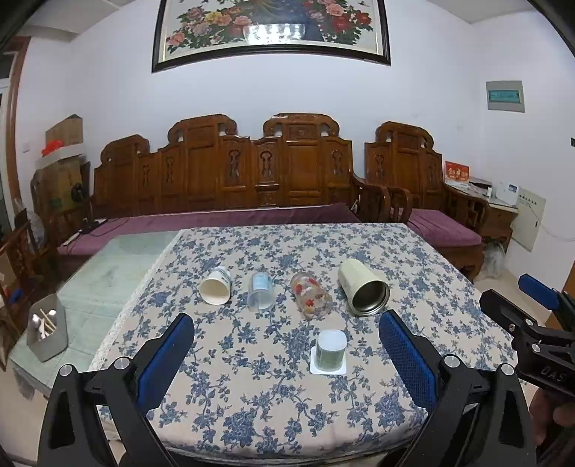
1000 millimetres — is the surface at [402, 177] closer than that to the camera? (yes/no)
no
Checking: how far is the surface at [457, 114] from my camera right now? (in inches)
55.7
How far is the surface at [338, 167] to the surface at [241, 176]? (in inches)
26.6
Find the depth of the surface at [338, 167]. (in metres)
1.540
